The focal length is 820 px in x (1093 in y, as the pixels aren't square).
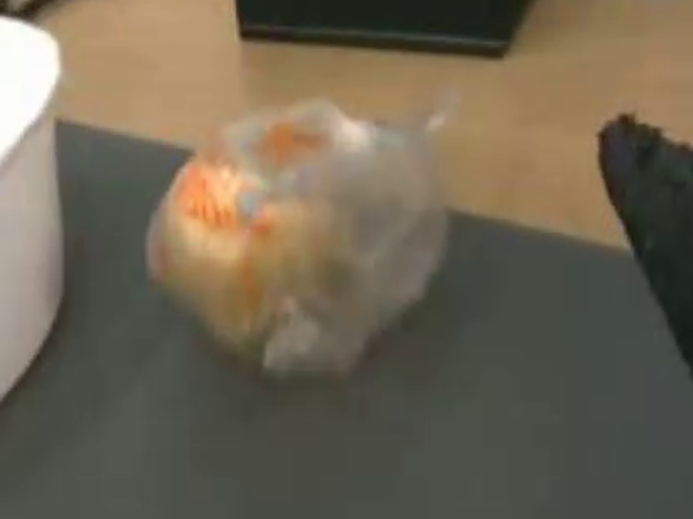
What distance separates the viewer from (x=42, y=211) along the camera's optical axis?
36.8 centimetres

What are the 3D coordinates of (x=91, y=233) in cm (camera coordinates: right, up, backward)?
(-15.1, 1.1, -47.5)

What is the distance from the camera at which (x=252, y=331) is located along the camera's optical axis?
1.152 feet

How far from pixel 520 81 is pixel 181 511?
12.48 inches

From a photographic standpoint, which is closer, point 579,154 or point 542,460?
point 542,460

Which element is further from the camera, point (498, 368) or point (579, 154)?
point (579, 154)

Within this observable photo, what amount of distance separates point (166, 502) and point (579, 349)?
0.182m

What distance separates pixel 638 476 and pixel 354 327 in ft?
0.366

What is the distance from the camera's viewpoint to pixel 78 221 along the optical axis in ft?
1.587

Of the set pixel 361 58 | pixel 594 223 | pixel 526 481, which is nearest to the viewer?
pixel 526 481

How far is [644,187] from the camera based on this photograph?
0.124 metres

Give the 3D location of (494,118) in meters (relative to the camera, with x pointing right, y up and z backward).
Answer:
(0.086, 0.065, -0.517)

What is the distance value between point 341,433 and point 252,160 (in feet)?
0.309

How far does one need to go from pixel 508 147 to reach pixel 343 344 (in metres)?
0.180

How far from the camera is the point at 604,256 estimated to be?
1.379 ft

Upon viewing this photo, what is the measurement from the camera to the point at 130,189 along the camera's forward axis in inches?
19.76

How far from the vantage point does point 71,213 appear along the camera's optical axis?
0.490m

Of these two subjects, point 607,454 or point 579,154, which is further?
point 579,154

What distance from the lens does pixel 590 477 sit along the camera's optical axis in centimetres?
33.6

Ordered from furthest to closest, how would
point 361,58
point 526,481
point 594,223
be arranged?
point 361,58 → point 594,223 → point 526,481

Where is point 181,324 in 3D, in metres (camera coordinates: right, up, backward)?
(-0.084, -0.025, -0.414)

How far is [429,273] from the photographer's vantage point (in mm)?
389

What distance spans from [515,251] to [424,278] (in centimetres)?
6.3
